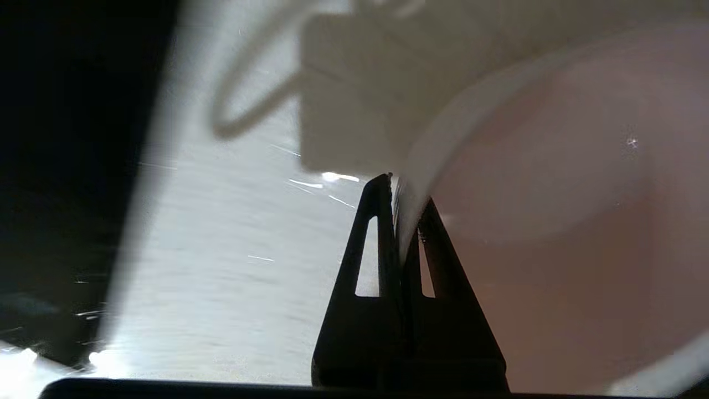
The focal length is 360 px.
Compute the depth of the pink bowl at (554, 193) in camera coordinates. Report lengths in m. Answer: 0.159
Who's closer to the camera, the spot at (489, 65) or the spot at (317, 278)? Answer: spot at (489, 65)
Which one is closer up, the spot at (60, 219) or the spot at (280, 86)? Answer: spot at (280, 86)
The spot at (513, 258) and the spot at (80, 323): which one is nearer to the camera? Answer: spot at (513, 258)
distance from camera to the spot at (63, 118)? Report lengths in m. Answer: 0.159
